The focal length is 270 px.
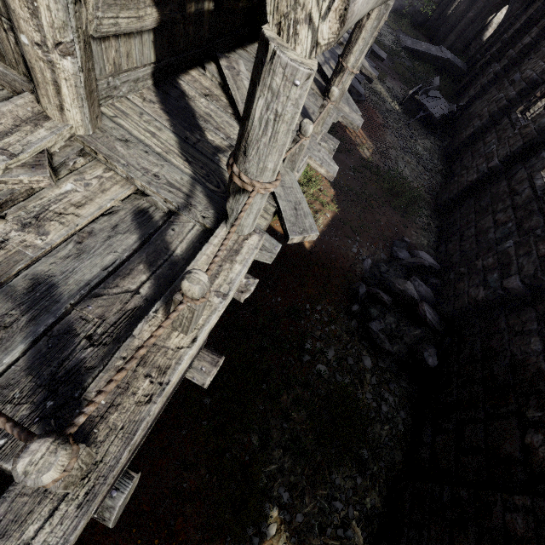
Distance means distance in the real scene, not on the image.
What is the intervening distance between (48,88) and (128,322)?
2.15 meters

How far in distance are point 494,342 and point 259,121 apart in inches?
226

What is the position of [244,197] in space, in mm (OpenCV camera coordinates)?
(-267, -719, 2629)

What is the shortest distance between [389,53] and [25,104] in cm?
2164

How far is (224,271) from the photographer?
274cm

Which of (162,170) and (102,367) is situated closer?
(102,367)

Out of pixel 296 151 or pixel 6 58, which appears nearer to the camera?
pixel 6 58

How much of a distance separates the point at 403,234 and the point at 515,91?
817 centimetres

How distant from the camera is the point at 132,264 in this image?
2.54 m

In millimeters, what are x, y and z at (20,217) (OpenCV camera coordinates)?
(-2197, -479, 2379)

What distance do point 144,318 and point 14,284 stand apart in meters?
1.01

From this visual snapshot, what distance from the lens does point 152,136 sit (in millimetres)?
3283

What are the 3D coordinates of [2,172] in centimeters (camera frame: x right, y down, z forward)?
(-228, -85, 231)

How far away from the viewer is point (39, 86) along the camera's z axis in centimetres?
239

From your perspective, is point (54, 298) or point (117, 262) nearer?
point (54, 298)

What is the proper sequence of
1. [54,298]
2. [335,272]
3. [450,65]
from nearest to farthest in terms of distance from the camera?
[54,298], [335,272], [450,65]

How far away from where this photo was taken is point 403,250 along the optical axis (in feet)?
25.5

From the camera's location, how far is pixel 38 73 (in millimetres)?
2299

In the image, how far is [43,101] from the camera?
250cm

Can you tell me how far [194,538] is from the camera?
11.2ft

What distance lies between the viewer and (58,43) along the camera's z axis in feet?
7.09

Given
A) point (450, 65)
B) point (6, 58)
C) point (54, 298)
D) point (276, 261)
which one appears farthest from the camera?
point (450, 65)

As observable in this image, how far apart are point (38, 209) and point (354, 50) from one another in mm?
5726
